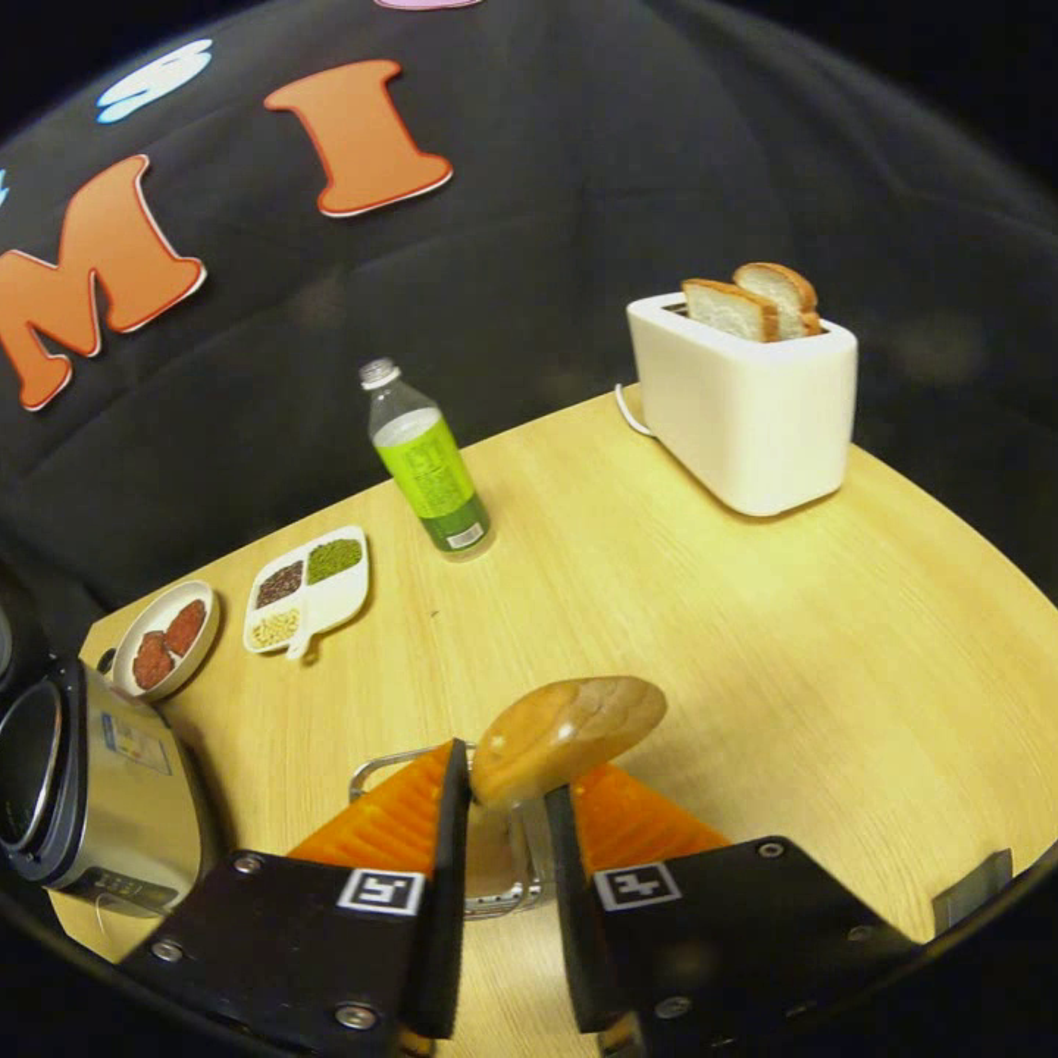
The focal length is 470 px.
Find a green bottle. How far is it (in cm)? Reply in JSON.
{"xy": [429, 468], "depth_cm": 38.9}
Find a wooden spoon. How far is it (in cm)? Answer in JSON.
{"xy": [569, 735], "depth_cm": 10.8}
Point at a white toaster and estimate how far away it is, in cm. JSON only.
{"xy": [745, 400], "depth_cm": 27.6}
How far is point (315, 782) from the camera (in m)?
0.31
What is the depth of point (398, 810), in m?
0.10
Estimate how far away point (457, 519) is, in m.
0.43
